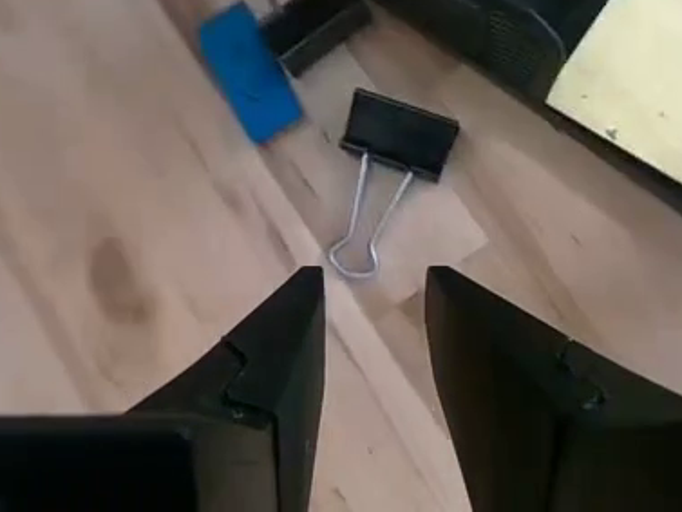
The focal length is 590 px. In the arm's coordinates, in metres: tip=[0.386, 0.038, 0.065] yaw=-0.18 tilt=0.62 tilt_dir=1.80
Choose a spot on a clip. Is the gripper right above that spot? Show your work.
Clip: at (397, 132)
Going straight down, the gripper lands at: (426, 297)
Error right in the image ≈ -0.006 m
Error up in the image ≈ 0.048 m
Image right, in the arm's axes = (cos(yaw), sin(yaw)) = (cos(-0.18), sin(-0.18)) = (0.984, -0.179)
Image up, in the arm's axes = (-sin(yaw), cos(yaw)) = (0.179, 0.984)
Move = error right * image right + error up * image up = -0.006 * (0.984, -0.179) + 0.048 * (0.179, 0.984) = (0.003, 0.048) m
Goal = tip + move = (0.386, 0.038) + (0.003, 0.048) = (0.389, 0.086) m
Distance to move = sqrt(0.003^2 + 0.048^2) = 0.048 m
Lined up (within 0.02 m)? 0.048 >= 0.02, so no
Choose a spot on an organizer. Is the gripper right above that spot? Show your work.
Organizer: at (679, 24)
Going straight down, the gripper lands at: (426, 297)
Error right in the image ≈ 0.075 m
Error up in the image ≈ 0.076 m
Image right, in the arm's axes = (cos(yaw), sin(yaw)) = (cos(-0.18), sin(-0.18)) = (0.984, -0.179)
Image up, in the arm's axes = (-sin(yaw), cos(yaw)) = (0.179, 0.984)
Move = error right * image right + error up * image up = 0.075 * (0.984, -0.179) + 0.076 * (0.179, 0.984) = (0.087, 0.061) m
Goal = tip + move = (0.386, 0.038) + (0.087, 0.061) = (0.473, 0.099) m
Distance to move = sqrt(0.087^2 + 0.061^2) = 0.106 m
Lined up (within 0.02 m)? 0.106 >= 0.02, so no
